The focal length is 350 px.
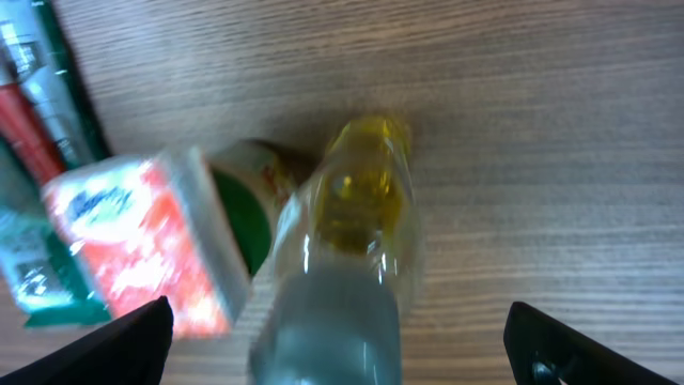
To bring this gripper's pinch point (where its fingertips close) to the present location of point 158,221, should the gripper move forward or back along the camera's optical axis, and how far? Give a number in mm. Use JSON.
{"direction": "forward", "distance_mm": 25}

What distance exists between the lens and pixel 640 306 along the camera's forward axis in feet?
0.738

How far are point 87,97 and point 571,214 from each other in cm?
31.9

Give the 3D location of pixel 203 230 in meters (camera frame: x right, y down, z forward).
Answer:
(-0.050, 0.014, 0.128)

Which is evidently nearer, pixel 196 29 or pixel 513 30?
pixel 513 30

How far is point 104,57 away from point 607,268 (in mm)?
347

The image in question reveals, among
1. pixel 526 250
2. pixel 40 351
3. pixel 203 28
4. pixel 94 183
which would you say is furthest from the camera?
pixel 40 351

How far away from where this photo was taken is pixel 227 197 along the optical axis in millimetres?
152

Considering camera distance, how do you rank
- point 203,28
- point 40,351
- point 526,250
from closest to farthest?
point 203,28, point 526,250, point 40,351

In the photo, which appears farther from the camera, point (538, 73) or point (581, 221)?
point (581, 221)

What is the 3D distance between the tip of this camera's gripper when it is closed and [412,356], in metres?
0.203

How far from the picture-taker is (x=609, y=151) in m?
0.194

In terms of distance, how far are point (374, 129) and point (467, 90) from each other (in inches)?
2.22

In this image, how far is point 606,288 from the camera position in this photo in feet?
0.734

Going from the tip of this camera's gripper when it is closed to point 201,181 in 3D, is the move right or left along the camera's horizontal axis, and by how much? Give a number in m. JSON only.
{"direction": "left", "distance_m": 0.052}

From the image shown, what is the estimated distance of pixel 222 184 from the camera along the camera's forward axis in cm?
15.6

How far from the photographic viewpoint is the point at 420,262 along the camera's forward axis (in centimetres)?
23.5

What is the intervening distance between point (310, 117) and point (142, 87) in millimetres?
111

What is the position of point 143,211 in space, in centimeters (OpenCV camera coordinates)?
(-6.7, 0.7, 11.8)

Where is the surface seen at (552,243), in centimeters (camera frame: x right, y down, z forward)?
(13.5, 3.3, 21.8)

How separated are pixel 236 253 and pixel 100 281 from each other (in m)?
0.051

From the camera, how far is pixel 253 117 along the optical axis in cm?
21.7

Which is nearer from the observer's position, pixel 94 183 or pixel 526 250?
pixel 94 183

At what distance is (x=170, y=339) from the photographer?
9.5 cm

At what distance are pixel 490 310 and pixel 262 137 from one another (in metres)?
0.196

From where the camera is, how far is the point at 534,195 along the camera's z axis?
8.23 inches

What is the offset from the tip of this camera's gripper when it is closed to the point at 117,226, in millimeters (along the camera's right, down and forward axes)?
(-78, -23, 26)
